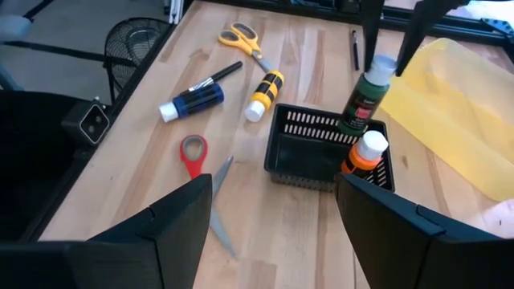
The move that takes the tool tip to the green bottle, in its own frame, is 11.1 cm to the right, 2.0 cm up and 17.7 cm forward.
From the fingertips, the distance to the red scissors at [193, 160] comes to 26.9 cm.
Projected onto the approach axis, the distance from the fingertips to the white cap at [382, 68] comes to 17.1 cm.
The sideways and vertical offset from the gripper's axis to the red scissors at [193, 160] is 9.5 cm to the left and 9.4 cm down.
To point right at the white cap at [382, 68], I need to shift 11.5 cm to the right and 3.5 cm up.
